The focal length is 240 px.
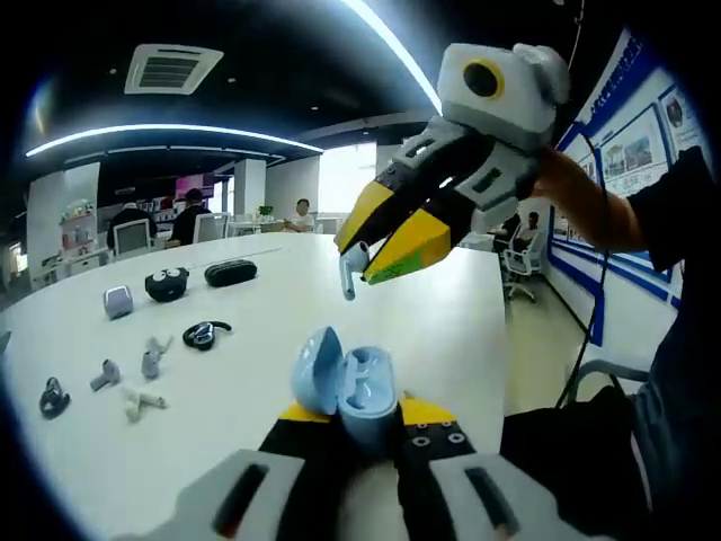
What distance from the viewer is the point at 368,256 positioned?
12.4 cm

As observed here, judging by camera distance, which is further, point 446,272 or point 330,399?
point 446,272

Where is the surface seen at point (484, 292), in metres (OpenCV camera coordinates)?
(0.177, 0.013, 0.323)

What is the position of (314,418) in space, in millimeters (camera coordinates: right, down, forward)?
(-19, 51, 78)

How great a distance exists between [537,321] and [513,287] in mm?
819

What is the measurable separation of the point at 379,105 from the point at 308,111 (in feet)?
3.95

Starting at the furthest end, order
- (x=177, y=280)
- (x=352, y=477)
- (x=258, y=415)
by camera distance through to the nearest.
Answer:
(x=177, y=280) → (x=258, y=415) → (x=352, y=477)

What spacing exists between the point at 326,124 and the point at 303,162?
1.93 metres

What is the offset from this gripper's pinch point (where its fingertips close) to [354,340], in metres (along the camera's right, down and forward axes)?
(-0.007, -0.004, 0.068)

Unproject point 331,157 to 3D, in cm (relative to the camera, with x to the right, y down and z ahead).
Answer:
(-84.2, -312.4, 523.6)

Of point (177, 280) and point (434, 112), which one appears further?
point (434, 112)

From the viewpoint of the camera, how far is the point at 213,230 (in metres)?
1.73

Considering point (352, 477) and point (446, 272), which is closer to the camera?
point (352, 477)

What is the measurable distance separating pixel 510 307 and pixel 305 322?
8.155 feet

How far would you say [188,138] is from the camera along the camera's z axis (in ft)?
9.78

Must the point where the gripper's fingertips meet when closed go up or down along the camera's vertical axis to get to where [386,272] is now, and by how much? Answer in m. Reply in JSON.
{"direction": "up", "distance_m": 0.056}

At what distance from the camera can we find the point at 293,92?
249.9 cm

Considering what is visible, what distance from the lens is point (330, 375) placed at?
3.49 inches

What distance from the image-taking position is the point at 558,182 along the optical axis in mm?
143

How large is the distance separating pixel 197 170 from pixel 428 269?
7185 millimetres

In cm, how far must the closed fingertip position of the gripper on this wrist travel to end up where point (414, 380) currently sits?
4.1

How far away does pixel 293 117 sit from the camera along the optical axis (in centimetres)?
335.4

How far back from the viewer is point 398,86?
8.107ft

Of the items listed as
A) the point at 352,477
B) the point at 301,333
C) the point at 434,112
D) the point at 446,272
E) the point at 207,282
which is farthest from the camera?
the point at 434,112

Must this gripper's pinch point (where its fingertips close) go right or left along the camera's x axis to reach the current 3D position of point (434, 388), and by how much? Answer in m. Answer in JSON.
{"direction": "right", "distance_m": 0.046}

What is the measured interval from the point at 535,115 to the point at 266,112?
435.3 cm

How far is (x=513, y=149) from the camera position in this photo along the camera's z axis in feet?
0.37
